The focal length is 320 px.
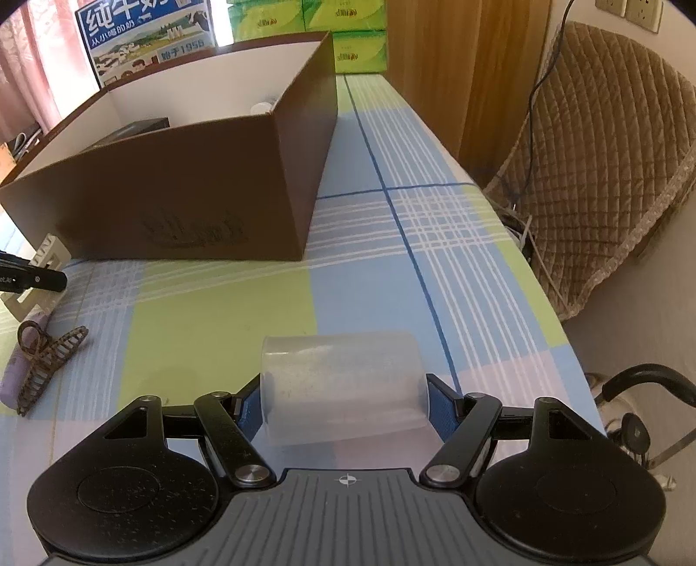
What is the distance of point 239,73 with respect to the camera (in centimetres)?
32.0

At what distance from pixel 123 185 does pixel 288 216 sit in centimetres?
12.6

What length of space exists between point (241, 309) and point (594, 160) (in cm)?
68.2

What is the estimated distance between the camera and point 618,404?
0.913 ft

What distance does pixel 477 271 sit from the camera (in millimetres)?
231

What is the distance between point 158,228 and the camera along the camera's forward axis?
0.219m

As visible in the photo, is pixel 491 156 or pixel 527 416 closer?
pixel 527 416

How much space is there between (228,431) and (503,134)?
97.1 centimetres

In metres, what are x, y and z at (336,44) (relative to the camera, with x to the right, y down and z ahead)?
(-0.018, -0.432, 0.424)

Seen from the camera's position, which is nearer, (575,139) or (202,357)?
(202,357)

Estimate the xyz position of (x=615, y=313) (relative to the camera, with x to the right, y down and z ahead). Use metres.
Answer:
(0.616, 0.029, 0.560)

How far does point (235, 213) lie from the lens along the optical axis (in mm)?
204

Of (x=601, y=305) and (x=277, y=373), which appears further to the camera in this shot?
(x=601, y=305)

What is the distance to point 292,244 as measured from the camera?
0.228m

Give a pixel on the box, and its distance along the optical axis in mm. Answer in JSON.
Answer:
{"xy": [173, 204], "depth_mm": 197}

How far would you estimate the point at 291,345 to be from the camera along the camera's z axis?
133 mm

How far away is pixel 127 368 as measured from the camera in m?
0.197

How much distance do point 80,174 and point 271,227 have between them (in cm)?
16.1

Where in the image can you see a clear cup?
(343,383)
